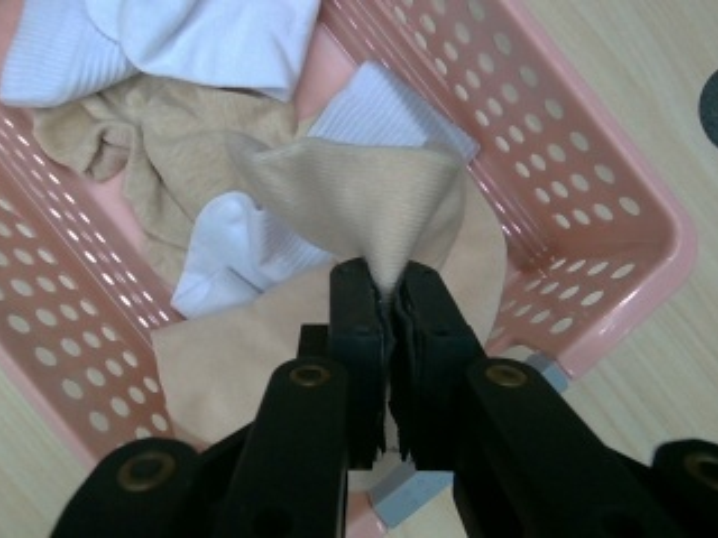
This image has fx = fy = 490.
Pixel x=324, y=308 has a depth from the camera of 19.7 centimetres.
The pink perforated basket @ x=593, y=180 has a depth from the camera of 18.7 centimetres.
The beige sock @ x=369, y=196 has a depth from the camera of 11.4 centimetres.
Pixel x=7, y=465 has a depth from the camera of 23.5 centimetres.
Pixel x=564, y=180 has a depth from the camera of 20.3 centimetres.
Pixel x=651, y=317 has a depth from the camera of 25.4 centimetres.
